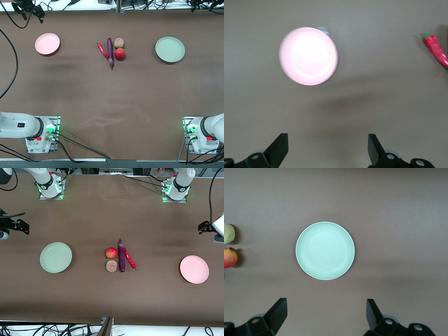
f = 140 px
Relative to the gripper, where exactly is the green plate at <325, 250>: left/right, above/below, ahead/behind?
33 mm to the left; 23 mm up; 380 mm forward
